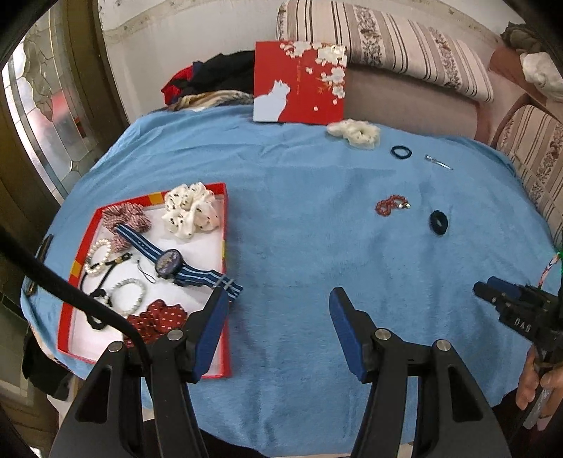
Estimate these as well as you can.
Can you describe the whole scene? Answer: A bed or similar surface with a blue cover has an open box on the left filled with scrunchies, bracelets and a striped watch, and a few small accessories lie loose on the right. A red box lid with a white floral design and some dark clothing sit at the back near striped cushions. Black gripper fingers reach in from the bottom, and a hand holds another black device at the right edge.
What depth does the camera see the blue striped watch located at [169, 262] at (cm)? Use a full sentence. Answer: The distance from the camera to the blue striped watch located at [169, 262] comes out to 23.8 centimeters.
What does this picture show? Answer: A blue-covered surface holds an open red and white box of hair ties, bracelets and a watch, with a few more small accessories lying around it and black gripper fingers in the foreground.
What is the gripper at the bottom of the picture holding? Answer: Nothing, it's empty
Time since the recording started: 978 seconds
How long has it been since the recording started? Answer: It has been 978 seconds since the recording started.
